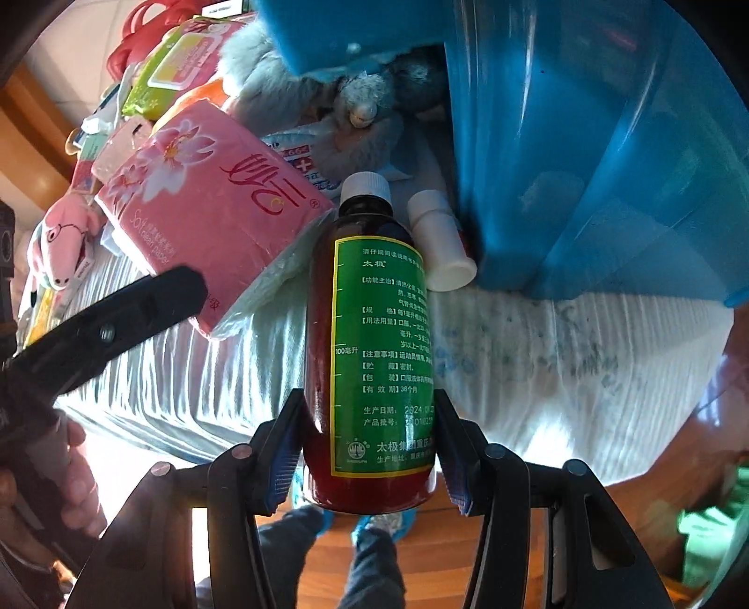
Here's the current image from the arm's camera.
the white bottle at pixel 448,267 camera distance:
15.3 cm.
true width of the brown medicine bottle at pixel 368,358:
4.6 cm.
estimated 3D distance, the white bottle at pixel 448,267 to the brown medicine bottle at pixel 368,358:
8.5 cm.
